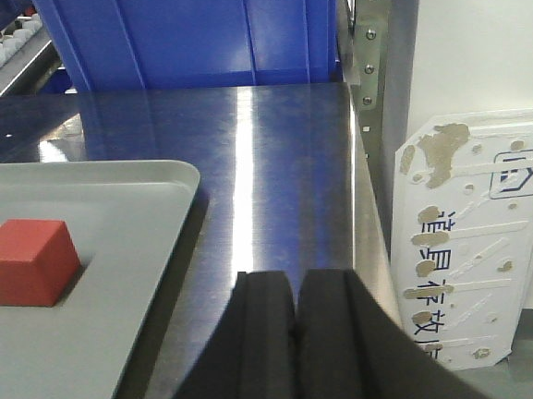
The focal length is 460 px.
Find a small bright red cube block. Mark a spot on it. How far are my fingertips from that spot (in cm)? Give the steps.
Where the fingertips would meet: pixel (293, 292), depth ≈ 12.0 cm
Small bright red cube block: pixel (40, 262), depth ≈ 24.6 cm
Forward = object depth − fingertip depth = 24.6 − 12.0 = 12.6 cm
Right of the fingertips ≈ -13.4 cm
Down from the fingertips ≈ 1.5 cm
Total distance = √(forward² + right² + down²) = √(12.6² + (-13.4)² + 1.5²) = 18.5 cm
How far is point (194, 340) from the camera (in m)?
0.24
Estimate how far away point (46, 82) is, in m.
0.64
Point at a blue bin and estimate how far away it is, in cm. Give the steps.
Position in the image: (130, 30)
Edge pixels: (49, 31), (334, 31)
Apparent size = 334 − 49 = 285 px
Physical size ≈ 31.2 cm
Depth = focal length × physical size / apparent size = 460 × 31.2 / 285 = 50.4 cm
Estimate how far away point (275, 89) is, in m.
0.51
